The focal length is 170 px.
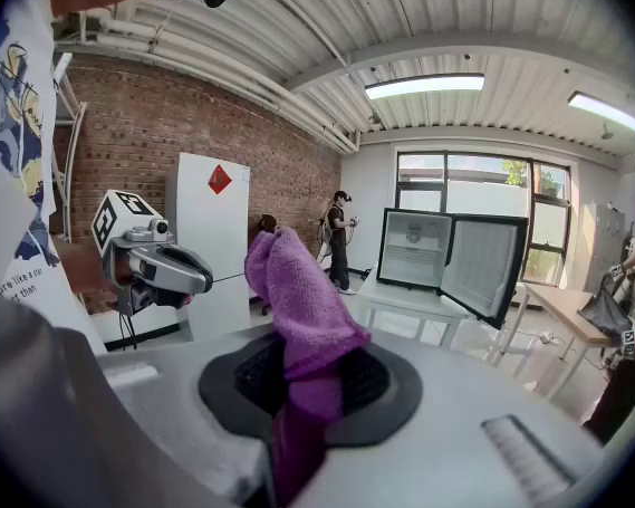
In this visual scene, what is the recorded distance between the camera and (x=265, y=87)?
1238 millimetres

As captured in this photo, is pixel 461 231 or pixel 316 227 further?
pixel 316 227

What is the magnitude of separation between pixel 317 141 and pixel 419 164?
1855 mm

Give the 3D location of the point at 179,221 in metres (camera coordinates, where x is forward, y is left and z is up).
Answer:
(0.770, 0.770, 0.170)

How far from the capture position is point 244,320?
4.258 feet

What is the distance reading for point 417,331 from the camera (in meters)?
1.49

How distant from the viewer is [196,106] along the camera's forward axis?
39.99 inches

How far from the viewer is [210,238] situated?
94.9 centimetres

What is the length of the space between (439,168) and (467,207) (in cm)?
83.0

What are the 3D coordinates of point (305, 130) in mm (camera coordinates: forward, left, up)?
(2138, 170, 1833)

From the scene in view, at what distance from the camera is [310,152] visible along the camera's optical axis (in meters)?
2.35

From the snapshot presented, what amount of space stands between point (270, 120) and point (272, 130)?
132mm

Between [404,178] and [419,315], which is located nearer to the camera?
[419,315]

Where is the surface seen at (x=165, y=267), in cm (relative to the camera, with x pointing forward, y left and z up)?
(13.6, 15.2, -1.6)

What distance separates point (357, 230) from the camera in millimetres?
3224

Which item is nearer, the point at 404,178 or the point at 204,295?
the point at 204,295

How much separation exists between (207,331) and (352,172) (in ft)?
10.83

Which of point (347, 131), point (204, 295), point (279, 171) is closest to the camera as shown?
point (204, 295)

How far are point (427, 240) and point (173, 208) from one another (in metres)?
1.57

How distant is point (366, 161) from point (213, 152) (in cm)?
261.3

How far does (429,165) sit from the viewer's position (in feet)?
8.13

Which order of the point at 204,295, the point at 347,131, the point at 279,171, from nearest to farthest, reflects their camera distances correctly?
1. the point at 204,295
2. the point at 279,171
3. the point at 347,131

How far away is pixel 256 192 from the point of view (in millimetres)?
1772
